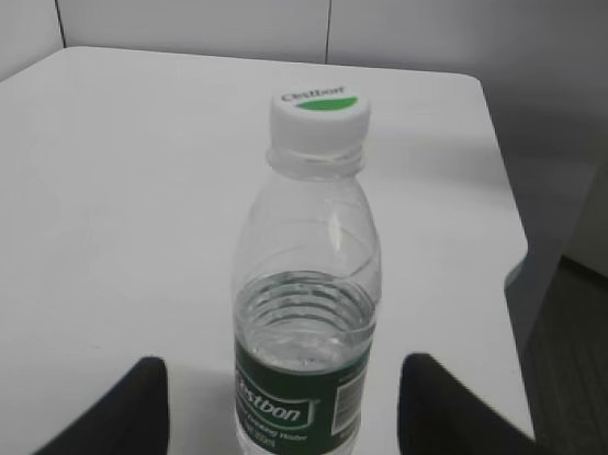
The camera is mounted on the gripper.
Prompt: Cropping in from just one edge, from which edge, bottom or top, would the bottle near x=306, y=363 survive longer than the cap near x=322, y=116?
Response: top

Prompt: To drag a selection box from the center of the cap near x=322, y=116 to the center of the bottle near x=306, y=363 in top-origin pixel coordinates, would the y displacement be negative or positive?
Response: positive

